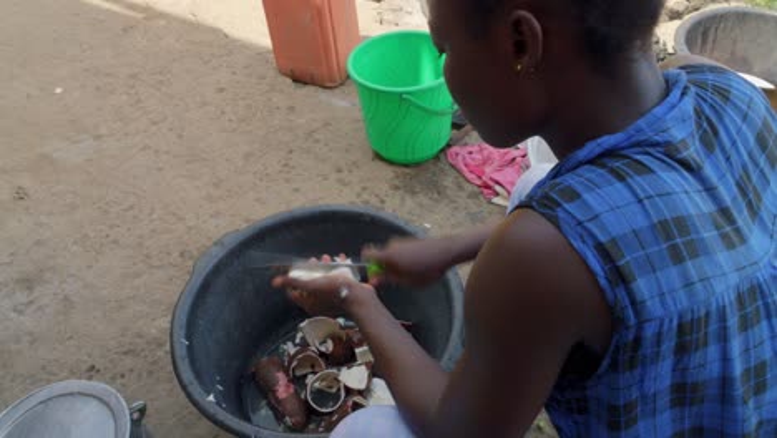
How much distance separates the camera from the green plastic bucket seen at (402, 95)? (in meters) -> Maybe 2.26 meters.
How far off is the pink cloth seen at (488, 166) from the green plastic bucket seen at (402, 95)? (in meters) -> About 0.31 meters apart.
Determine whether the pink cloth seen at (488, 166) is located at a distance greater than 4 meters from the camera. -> no
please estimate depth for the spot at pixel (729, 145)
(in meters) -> About 1.23 meters.
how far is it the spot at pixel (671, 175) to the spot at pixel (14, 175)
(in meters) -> They're about 1.86 meters apart.
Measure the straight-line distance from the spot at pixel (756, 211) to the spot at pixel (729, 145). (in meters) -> Close to 0.09 meters.
